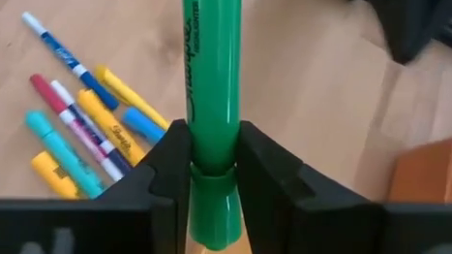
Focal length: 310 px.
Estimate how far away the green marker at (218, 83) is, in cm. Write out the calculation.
Actual size ≈ 1.6 cm
Opposite edges: (186, 83), (238, 83)
Apparent size = 238 − 186 = 52 px
Depth = focal length × actual size ÷ apparent size = 310 × 1.6 ÷ 52 = 9.5 cm
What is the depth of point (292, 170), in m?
0.070
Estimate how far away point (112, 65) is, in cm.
31.6
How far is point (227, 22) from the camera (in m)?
0.090
